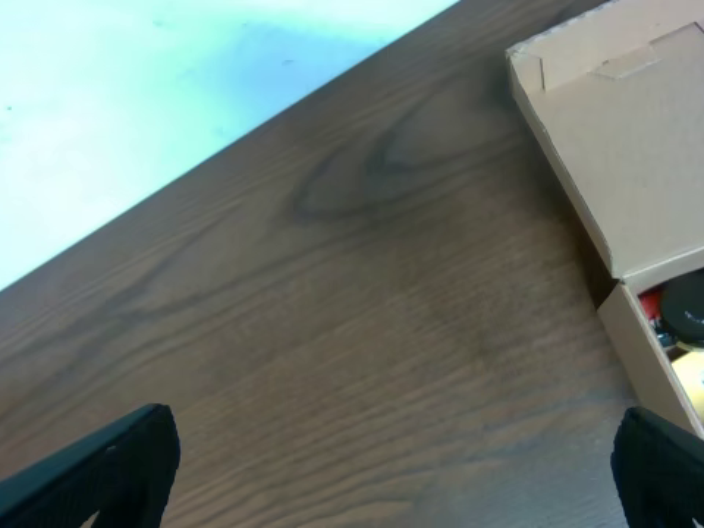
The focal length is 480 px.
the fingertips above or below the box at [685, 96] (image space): Below.
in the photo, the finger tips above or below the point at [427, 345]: Below.
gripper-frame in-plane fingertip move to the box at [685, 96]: Right 16.6 cm, then up 4.1 cm.
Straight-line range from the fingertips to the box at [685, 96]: 27.2 cm.
